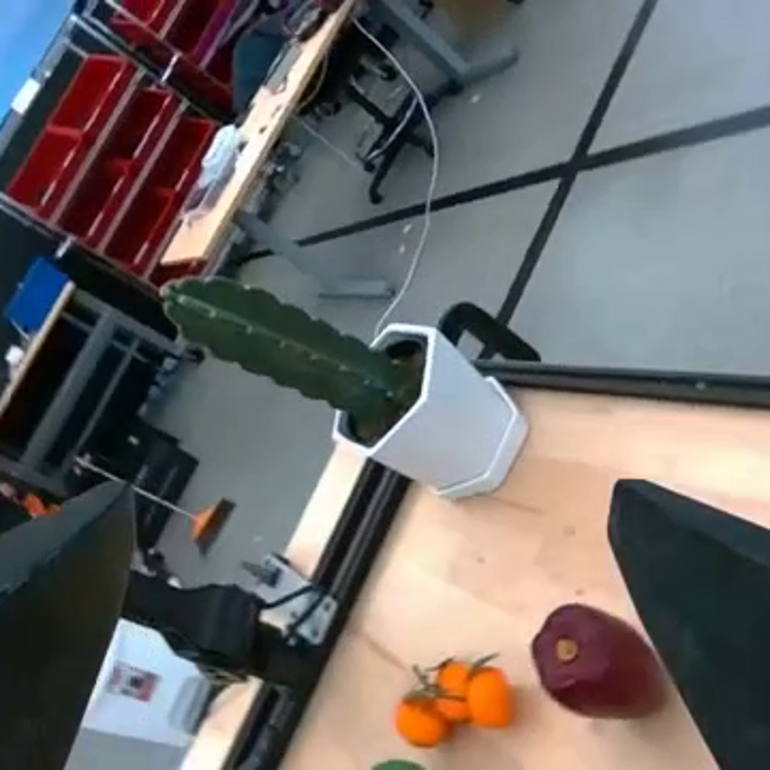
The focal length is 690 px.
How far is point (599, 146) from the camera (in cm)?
219.7
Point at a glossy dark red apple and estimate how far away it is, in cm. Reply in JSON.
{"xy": [597, 666], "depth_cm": 41.8}
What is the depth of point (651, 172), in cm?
194.5
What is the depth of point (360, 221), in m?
3.459
